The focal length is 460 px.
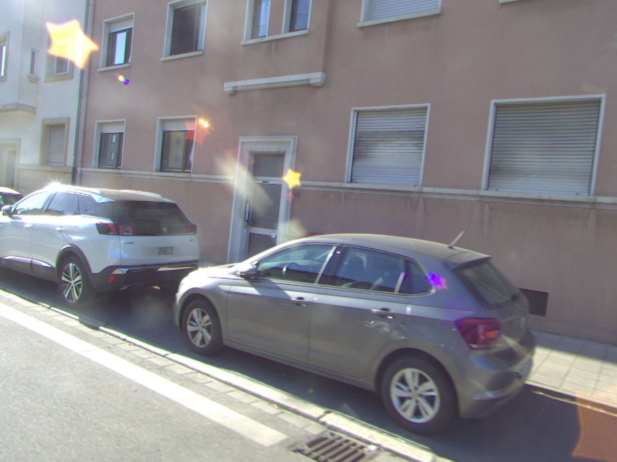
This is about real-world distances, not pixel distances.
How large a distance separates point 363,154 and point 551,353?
507 centimetres

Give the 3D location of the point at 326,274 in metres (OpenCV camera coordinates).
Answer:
(0.17, 0.38, 4.10)

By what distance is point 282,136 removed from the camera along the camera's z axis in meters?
10.3

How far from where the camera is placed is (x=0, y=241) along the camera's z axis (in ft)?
25.6

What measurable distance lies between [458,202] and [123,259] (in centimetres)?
536

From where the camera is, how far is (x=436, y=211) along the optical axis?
8.03m

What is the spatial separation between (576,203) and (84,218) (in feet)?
23.5

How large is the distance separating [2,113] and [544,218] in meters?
19.1

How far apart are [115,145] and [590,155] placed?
542 inches

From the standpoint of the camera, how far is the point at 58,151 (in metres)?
17.0

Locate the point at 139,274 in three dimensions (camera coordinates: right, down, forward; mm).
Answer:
(-2672, 674, 7506)

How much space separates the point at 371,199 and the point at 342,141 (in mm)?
1377

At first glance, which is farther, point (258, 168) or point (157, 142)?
point (157, 142)

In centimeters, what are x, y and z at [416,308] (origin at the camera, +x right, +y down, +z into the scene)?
(87, 60, 359)

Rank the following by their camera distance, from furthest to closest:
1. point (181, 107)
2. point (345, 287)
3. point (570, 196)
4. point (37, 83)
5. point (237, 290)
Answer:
point (37, 83) > point (181, 107) > point (570, 196) > point (237, 290) > point (345, 287)

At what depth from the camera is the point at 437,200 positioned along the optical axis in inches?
315

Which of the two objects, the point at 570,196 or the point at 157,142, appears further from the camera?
the point at 157,142

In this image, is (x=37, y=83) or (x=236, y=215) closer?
(x=236, y=215)

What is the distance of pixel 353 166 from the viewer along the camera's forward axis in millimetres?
9291

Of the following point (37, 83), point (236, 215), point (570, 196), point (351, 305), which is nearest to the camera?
point (351, 305)

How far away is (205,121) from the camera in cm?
1194

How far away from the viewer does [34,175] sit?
57.9ft

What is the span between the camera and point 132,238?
647 cm
